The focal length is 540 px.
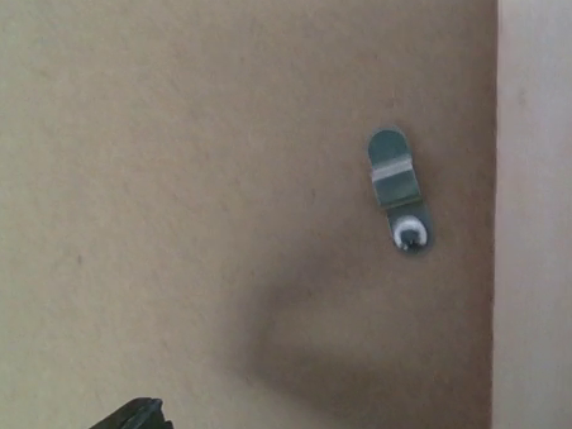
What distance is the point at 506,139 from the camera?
0.080 meters

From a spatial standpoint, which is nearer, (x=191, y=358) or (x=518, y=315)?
(x=518, y=315)

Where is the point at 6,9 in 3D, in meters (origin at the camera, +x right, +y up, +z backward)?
(-0.070, 0.052, -0.147)

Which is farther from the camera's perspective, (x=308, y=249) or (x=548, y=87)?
(x=308, y=249)

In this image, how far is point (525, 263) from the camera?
0.079 meters

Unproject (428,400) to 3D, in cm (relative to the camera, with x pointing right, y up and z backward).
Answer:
(2.8, -3.6, -10.2)

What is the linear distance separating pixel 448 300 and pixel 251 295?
4.2cm

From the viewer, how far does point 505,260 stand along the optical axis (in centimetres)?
8.0

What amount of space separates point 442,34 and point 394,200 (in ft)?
0.108

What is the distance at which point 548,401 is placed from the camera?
78mm

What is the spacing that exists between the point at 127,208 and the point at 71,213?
0.017 m

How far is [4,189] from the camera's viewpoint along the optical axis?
0.147 metres

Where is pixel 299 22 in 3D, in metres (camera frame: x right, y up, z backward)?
(0.003, 0.039, -0.113)

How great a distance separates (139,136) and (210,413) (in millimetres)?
65

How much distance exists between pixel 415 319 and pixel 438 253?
0.014 metres

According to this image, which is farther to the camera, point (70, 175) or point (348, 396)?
point (70, 175)

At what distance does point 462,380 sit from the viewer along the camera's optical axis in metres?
0.100

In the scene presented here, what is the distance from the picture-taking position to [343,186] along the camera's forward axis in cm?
10.9

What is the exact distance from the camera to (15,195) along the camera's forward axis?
146 mm

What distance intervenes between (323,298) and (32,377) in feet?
0.273

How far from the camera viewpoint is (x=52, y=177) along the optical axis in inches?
5.54

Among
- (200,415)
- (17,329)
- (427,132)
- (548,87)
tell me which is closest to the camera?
(548,87)

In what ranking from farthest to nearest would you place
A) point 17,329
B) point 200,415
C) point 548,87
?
point 17,329
point 200,415
point 548,87
